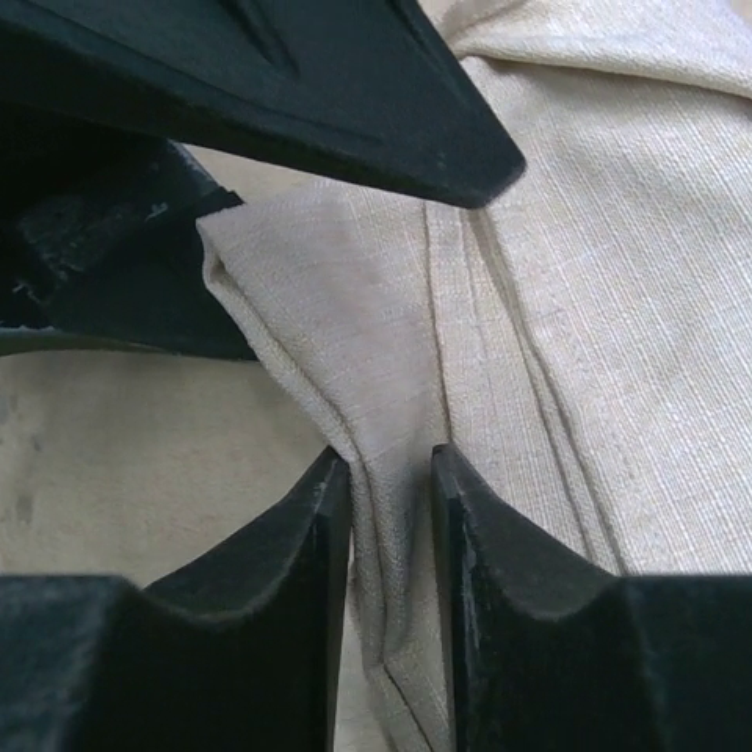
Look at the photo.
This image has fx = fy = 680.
fingertips—the cloth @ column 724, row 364 distance in inches? Roughly is fine. Answer in JSON.
Answer:
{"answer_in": 3}
